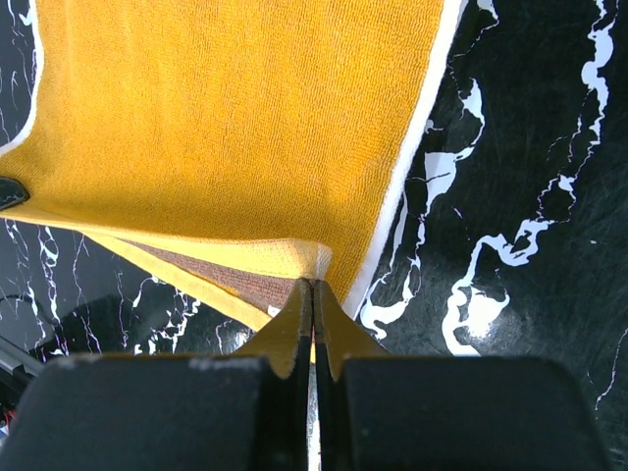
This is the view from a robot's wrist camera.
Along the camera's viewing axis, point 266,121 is seven inches out.
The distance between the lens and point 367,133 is six inches.
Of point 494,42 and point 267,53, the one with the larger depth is point 267,53.
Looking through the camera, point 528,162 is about six inches away.
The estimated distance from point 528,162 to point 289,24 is four inches.
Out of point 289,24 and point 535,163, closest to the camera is point 535,163.
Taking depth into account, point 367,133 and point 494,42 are two inches apart.
